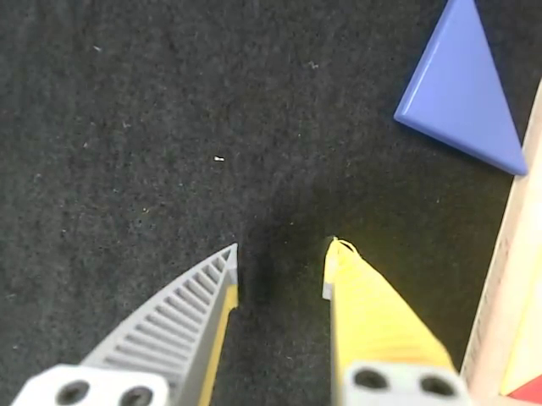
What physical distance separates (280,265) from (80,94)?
91 millimetres

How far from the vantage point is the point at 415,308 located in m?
0.139

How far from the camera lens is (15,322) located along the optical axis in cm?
13.9

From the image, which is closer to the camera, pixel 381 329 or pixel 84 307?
pixel 381 329

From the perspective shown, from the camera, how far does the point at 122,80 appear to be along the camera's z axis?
0.432 ft

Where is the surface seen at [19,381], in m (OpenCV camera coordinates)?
(-0.088, 0.067, 0.140)

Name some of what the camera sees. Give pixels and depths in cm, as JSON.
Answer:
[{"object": "purple-blue triangle", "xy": [462, 101], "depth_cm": 12.8}, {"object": "black cloth", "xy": [127, 127], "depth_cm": 13.3}]

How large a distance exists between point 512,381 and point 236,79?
14.3 cm

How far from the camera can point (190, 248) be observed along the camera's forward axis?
13.7 cm

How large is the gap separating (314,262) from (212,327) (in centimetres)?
5.3

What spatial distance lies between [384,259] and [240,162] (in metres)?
0.061

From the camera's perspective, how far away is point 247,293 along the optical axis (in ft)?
0.453

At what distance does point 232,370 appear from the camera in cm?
14.0

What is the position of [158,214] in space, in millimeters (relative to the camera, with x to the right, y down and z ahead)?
(-36, 6, 136)

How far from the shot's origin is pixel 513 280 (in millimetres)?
132

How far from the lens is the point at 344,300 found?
106 millimetres

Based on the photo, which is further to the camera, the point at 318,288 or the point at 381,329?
the point at 318,288
